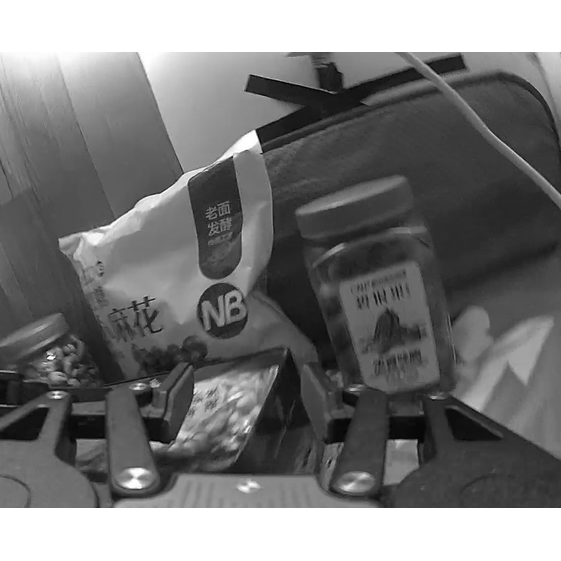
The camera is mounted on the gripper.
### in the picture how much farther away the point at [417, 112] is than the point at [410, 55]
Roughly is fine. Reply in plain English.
Roughly 11 cm.

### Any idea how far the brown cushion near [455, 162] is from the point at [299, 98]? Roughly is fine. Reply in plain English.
That's roughly 15 cm.

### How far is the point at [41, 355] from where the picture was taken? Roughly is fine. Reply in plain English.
About 33 cm.

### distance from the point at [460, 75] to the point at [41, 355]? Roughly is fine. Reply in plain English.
52 cm or so.

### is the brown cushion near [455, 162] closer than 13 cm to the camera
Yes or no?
no

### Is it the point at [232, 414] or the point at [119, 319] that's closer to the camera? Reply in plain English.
The point at [232, 414], it seems.

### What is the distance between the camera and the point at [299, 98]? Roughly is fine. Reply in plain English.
The camera is 32 cm from the point at [299, 98].

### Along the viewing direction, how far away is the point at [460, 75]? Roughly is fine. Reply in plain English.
The point at [460, 75] sits about 29 cm away.

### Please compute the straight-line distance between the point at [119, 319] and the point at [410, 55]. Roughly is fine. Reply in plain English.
Roughly 31 cm.

